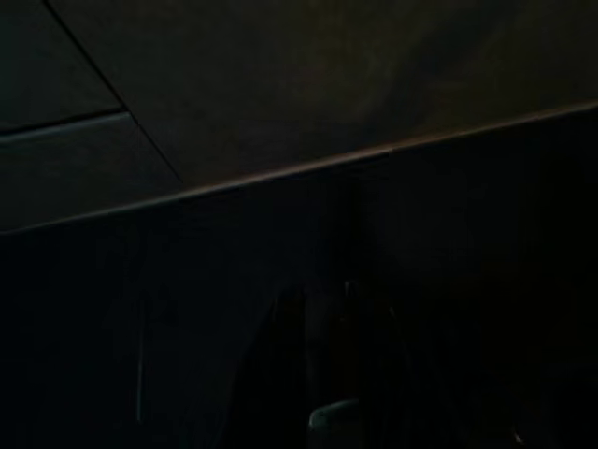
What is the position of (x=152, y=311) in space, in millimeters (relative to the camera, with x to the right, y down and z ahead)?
(-244, 141, 611)

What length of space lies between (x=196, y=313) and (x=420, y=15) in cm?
51.5

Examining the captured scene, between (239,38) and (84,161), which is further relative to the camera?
(84,161)

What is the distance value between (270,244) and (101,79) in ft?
1.256

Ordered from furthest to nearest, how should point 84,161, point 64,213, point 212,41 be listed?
point 64,213 → point 84,161 → point 212,41

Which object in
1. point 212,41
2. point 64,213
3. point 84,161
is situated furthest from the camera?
point 64,213

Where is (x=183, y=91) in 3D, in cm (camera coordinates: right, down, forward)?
(-11.4, -12.5, 35.9)

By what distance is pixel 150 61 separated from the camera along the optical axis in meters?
0.310

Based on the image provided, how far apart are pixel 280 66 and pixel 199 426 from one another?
525 millimetres

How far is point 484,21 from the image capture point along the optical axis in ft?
1.228

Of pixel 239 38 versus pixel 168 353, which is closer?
pixel 239 38

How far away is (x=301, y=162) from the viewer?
0.626m

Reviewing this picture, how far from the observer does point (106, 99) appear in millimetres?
340

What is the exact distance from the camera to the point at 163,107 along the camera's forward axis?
14.72 inches

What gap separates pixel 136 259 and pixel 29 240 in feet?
0.579

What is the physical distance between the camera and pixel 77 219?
24.52 inches

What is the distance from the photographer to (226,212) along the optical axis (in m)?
0.649

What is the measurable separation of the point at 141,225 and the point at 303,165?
29.1cm

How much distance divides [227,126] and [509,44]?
0.335m

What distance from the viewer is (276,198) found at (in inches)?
25.96

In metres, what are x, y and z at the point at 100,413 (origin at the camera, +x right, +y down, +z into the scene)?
(-0.309, 0.289, 0.573)

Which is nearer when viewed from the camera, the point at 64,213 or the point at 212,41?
the point at 212,41

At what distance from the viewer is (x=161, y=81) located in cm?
33.7
